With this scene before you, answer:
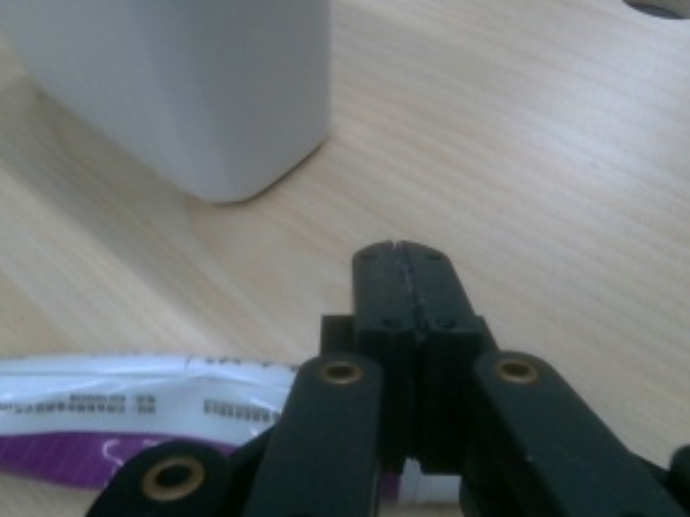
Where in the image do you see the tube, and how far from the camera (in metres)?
(52,425), 0.123 metres

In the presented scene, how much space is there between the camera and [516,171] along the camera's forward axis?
0.200m

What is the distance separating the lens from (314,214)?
19.1cm

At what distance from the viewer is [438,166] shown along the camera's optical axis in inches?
7.99

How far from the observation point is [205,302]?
0.563 ft

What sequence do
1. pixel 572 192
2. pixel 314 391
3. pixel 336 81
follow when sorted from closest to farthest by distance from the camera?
pixel 314 391 < pixel 572 192 < pixel 336 81

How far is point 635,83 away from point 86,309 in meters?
0.237

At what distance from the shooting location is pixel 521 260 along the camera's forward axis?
0.177 m

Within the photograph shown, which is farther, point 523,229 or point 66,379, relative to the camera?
point 523,229

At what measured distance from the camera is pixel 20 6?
0.183m

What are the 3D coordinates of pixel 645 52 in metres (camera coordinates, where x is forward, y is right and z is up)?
(0.241, 0.139, 0.096)

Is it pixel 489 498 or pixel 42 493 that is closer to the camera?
pixel 489 498

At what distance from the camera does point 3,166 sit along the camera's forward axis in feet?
0.686

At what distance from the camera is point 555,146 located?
8.15 inches

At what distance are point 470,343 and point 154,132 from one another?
139 millimetres

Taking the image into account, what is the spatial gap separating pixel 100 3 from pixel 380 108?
0.383ft

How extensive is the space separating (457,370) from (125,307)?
0.129 metres

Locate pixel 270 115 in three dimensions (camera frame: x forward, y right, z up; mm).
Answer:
(173, -24, 47)
